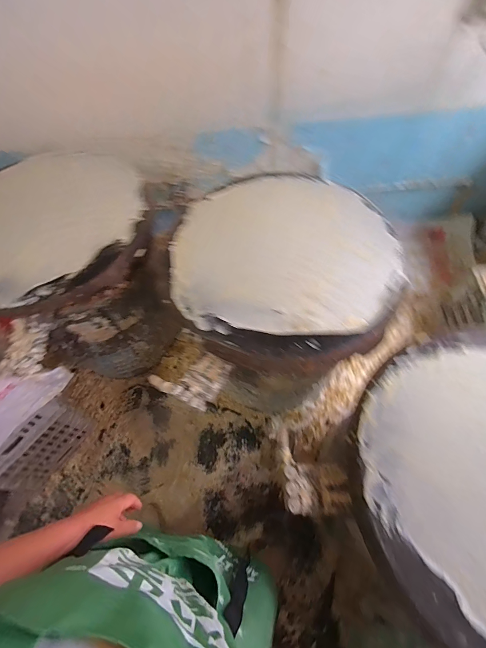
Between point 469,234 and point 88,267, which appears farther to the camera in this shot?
point 469,234

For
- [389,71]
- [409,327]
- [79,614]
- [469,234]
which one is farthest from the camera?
[469,234]

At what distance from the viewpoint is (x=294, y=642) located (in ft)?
3.554

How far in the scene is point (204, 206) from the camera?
3.072 ft

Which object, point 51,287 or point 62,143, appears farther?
point 62,143

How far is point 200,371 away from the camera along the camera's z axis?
2.629 feet

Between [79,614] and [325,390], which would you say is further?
[325,390]

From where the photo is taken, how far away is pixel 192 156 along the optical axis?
1.484 m

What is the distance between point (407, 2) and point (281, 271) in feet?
3.481

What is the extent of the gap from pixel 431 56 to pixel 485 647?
63.76 inches

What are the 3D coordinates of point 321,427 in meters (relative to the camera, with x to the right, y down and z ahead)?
(0.322, 0.425, 1.318)

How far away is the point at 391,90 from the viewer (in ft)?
4.151

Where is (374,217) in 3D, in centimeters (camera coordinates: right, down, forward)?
(36.5, -29.7, 89.5)

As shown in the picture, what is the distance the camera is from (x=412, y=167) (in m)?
1.494

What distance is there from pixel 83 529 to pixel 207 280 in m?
0.563

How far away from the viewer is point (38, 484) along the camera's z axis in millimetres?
1284

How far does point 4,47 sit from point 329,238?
1.528 m

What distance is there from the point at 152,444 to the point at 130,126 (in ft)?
4.598

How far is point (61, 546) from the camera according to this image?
44.4 cm

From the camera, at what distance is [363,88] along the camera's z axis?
128.1 cm

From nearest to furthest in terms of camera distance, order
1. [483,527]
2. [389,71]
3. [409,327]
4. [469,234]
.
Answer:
1. [483,527]
2. [389,71]
3. [409,327]
4. [469,234]

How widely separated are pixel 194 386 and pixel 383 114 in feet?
4.444

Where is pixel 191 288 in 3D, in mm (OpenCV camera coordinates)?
(-131, -90, 814)
